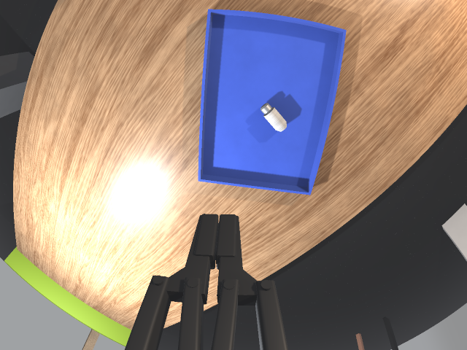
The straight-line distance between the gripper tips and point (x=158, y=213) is 0.429 metres.
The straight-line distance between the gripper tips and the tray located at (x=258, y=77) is 0.300 metres.
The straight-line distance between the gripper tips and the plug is 0.275 metres.
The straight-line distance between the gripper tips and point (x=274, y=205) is 0.363 metres.
